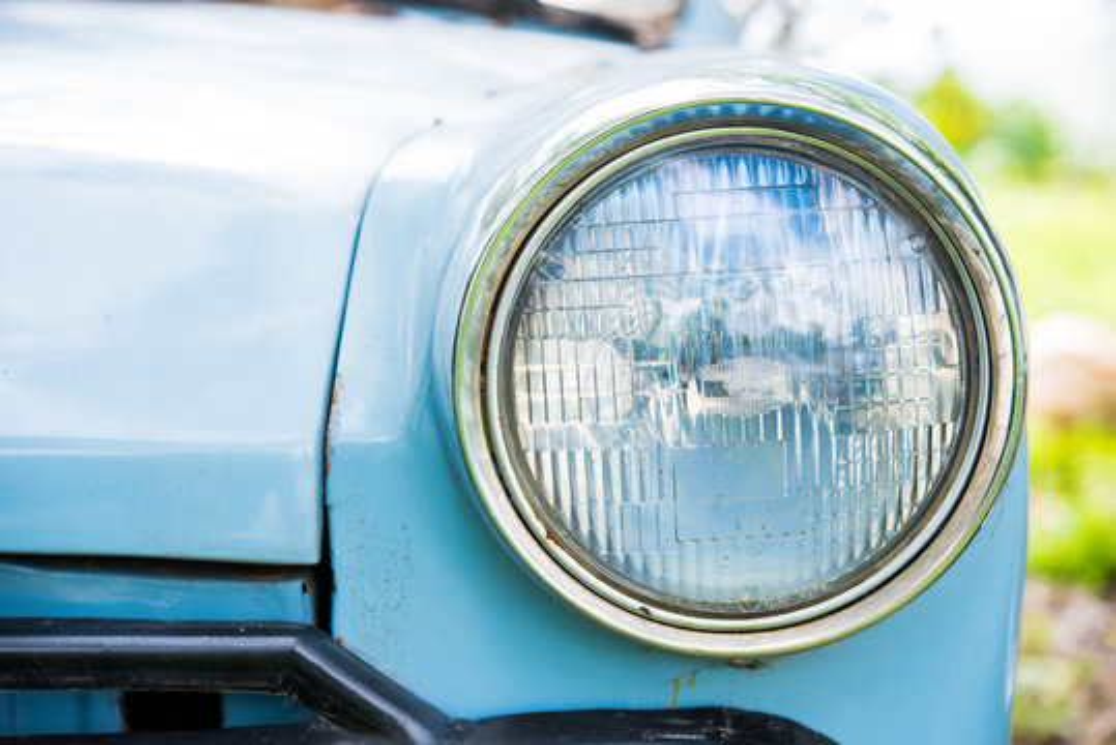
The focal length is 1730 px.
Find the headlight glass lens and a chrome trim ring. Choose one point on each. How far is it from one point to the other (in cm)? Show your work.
Headlight glass lens: pixel (733, 379), depth ~ 62.3 cm
Chrome trim ring: pixel (845, 147), depth ~ 62.1 cm
Difference across the image ~ 9.2 cm
Depth difference = 62.3 - 62.1 = 0.2 cm
Straight-line distance = sqrt(difference across the image**2 + depth difference**2) = sqrt(9.2**2 + 0.2**2) = 9.2 cm
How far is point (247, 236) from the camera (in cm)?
66.1
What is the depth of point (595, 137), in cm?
61.4
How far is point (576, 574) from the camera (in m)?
0.62
